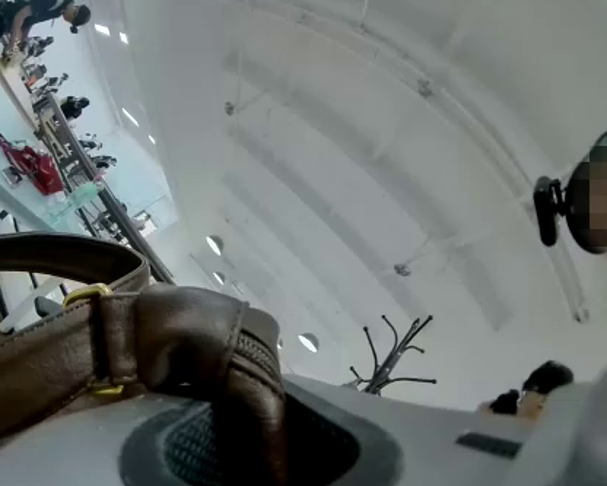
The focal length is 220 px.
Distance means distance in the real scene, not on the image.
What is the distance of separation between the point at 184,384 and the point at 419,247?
3310 mm

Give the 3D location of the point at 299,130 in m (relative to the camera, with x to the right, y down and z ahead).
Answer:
(-0.004, -1.618, 3.056)

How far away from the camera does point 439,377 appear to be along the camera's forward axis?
11.957ft

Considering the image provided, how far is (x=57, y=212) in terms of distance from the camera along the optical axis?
1.846 ft

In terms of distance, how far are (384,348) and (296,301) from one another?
2285 millimetres

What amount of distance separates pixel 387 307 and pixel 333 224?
1.79 metres

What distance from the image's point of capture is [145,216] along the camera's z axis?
185.49 inches

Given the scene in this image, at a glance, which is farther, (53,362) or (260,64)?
(260,64)

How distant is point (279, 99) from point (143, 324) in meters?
3.52

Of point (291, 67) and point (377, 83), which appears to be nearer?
point (377, 83)

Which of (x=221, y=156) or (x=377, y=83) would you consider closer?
(x=377, y=83)

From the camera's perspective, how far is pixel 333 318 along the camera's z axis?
493.5 centimetres

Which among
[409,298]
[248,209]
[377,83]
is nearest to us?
[377,83]

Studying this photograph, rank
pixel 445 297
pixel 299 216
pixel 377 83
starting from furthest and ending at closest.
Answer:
pixel 299 216, pixel 445 297, pixel 377 83

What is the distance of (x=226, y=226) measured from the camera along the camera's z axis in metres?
5.54

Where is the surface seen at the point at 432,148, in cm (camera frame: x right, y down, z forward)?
(133.6, -95.9, 212.3)

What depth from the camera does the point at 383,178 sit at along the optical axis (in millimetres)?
2757

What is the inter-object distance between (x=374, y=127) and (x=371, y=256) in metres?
1.98

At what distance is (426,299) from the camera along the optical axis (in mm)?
3287

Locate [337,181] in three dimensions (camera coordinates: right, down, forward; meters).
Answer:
(0.512, -0.892, 3.249)

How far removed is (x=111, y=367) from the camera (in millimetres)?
65

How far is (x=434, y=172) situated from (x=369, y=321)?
10.032ft

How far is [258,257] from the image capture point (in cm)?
535.1
